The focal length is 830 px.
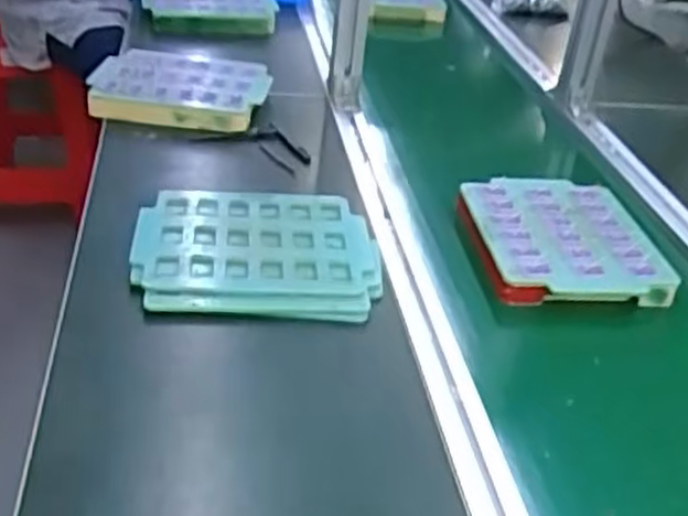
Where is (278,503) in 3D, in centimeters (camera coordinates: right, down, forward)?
(-4.5, 16.6, 55.9)

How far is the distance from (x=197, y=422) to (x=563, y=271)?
0.389 m

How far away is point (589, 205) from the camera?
932 millimetres

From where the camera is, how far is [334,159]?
1013 millimetres

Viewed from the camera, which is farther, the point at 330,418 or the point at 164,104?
the point at 164,104

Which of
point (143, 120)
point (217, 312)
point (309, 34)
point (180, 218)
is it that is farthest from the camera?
point (309, 34)

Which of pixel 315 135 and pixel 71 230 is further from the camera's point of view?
pixel 71 230

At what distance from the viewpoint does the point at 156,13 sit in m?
1.363

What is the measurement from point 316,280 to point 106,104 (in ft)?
1.403

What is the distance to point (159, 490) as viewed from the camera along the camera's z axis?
21.79 inches

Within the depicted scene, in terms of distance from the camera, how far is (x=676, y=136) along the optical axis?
1.261 meters

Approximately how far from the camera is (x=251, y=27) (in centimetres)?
134.6

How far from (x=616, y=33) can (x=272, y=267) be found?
106.5cm

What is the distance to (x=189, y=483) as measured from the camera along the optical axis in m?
0.560

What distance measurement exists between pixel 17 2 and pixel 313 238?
126.5cm

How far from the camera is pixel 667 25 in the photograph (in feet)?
5.103

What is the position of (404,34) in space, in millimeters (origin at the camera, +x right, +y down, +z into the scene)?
(112, -418, 1572)

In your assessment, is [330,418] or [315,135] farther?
[315,135]

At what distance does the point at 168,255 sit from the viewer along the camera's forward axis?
0.770m

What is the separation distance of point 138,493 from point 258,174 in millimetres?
463

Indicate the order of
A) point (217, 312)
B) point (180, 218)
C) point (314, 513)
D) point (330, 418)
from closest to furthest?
point (314, 513) → point (330, 418) → point (217, 312) → point (180, 218)

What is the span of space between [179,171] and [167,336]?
0.889 ft

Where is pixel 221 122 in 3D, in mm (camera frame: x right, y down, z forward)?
(-153, -167, 1038)
